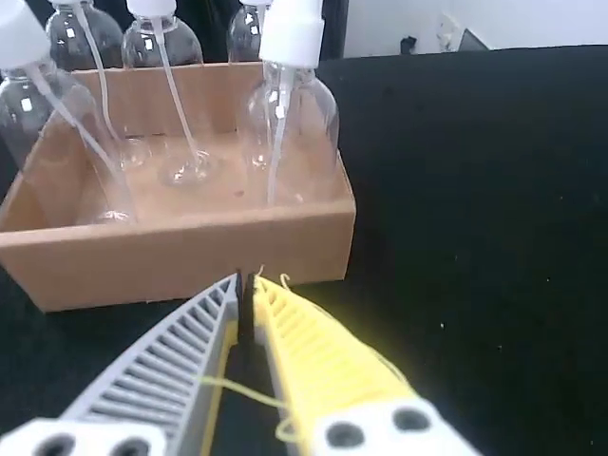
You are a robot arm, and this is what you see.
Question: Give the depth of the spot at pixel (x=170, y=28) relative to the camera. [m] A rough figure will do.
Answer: 0.21 m.

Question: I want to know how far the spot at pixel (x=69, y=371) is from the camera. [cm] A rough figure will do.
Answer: 20 cm.

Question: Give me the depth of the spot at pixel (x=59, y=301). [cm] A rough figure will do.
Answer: 22 cm.

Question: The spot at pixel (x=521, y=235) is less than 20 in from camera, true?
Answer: Yep.

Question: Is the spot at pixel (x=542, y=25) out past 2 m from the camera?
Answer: Nope.

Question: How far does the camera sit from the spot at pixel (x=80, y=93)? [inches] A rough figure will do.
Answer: 7 in.

